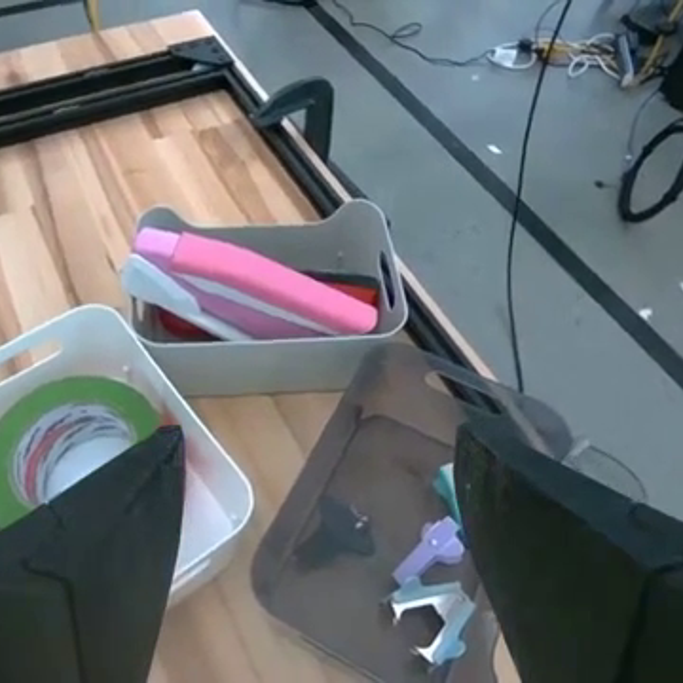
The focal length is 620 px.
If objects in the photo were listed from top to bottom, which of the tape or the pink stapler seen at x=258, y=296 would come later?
the tape
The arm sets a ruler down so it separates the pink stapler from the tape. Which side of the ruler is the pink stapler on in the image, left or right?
right
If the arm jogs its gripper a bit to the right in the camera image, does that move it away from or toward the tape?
away from
